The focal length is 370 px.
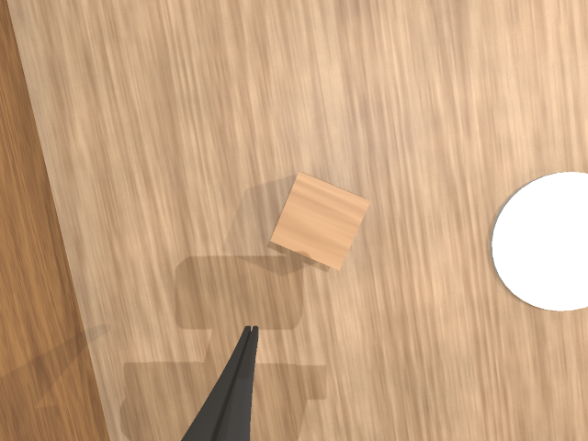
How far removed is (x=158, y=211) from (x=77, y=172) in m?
0.07

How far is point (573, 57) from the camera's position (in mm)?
262

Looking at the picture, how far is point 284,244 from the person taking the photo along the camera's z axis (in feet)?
0.80

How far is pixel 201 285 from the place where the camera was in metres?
0.30

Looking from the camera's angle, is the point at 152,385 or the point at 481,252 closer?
the point at 481,252

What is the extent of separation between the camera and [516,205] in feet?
0.90

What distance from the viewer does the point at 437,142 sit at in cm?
27.6

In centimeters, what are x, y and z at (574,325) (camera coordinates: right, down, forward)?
(21.4, 8.0, 28.4)

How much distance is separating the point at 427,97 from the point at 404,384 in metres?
0.22

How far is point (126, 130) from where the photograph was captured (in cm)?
29.2

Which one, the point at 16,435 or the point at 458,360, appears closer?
the point at 16,435

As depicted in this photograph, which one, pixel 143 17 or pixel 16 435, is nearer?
pixel 16 435

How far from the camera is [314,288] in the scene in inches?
11.63

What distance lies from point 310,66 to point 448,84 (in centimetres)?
10.1

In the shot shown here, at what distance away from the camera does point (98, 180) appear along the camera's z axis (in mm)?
298

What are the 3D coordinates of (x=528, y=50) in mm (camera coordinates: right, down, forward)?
(167, -121, 264)

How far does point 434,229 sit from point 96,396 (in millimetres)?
312
